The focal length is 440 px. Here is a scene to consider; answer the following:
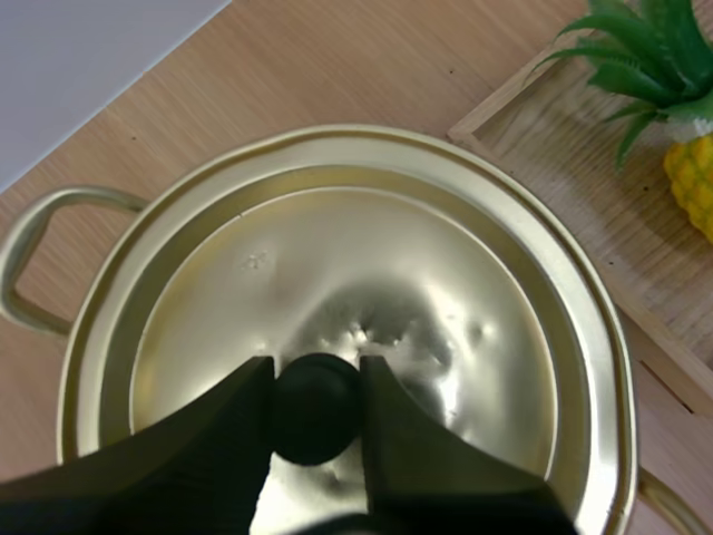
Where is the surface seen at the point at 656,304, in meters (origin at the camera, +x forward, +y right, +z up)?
(0.186, 0.127, -0.019)

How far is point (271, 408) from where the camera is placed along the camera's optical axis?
112mm

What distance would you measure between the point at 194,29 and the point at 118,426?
210mm

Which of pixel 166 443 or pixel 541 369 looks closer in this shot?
pixel 166 443

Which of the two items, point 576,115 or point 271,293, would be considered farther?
point 576,115

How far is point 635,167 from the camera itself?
0.20 metres

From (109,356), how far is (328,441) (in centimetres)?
8.1

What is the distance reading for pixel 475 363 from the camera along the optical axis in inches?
5.06

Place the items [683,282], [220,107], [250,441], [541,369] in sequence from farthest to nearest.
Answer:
[220,107] > [683,282] > [541,369] > [250,441]

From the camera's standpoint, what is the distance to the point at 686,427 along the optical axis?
18.5 cm

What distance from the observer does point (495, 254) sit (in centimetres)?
13.4

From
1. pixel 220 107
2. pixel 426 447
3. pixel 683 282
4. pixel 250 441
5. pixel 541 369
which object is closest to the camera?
pixel 426 447

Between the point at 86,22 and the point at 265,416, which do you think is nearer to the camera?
the point at 265,416

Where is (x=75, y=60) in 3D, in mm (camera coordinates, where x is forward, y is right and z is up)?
(243, -162, 113)

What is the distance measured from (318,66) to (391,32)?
0.04 m

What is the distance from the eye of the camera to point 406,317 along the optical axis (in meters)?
0.13

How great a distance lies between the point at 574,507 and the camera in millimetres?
119

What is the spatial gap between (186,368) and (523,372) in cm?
10.5

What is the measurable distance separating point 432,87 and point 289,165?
116 millimetres

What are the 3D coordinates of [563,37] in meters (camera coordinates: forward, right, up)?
(0.197, 0.092, 0.102)

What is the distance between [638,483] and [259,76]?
23.9 cm

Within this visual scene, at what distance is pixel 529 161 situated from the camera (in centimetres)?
20.3

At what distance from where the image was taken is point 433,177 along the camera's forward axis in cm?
13.8
